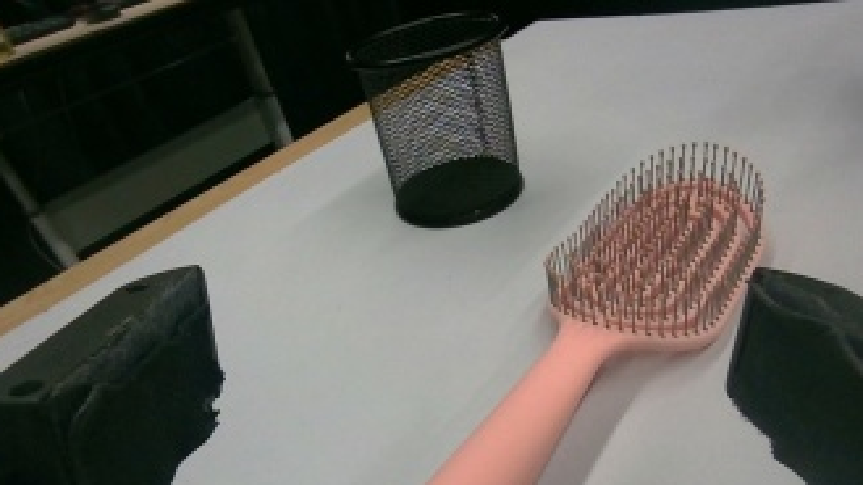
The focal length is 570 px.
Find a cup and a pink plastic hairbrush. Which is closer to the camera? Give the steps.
Cup: at (428, 64), depth: about 28.3 cm
Pink plastic hairbrush: at (654, 266), depth: about 24.2 cm
Compare the depths: 24.2 < 28.3
Closer: pink plastic hairbrush
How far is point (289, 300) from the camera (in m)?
0.317
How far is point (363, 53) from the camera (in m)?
0.322
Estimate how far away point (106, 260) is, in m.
0.454
